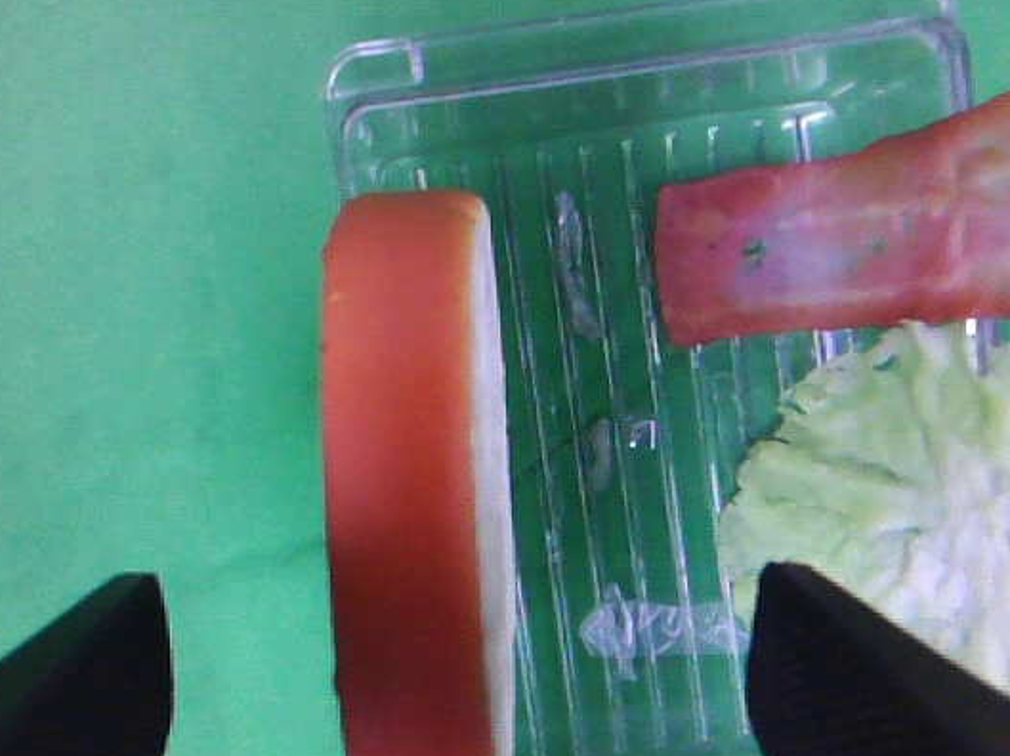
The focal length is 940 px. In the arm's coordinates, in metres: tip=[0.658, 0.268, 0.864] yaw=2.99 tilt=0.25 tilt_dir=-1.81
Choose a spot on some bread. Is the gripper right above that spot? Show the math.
Bread: at (415, 525)
Where the gripper would land: (455, 635)
Error right in the picture ≈ -0.005 m
Error up in the picture ≈ 0.017 m
Picture right, in the arm's axes = (cos(yaw), sin(yaw)) = (cos(2.99), sin(2.99)) = (-0.989, 0.151)
Picture up, in the arm's axes = (-sin(yaw), cos(yaw)) = (-0.151, -0.989)
Move = error right × picture right + error up × picture up = -0.005 × (-0.989, 0.151) + 0.017 × (-0.151, -0.989) = (0.002, -0.018) m
Goal = tip + move = (0.658, 0.268) + (0.002, -0.018) = (0.660, 0.250) m
Length of the move = √(0.002² + (-0.018)²) = 0.018 m
Lined up (within 0.02 m)? 0.018 < 0.02, so yes
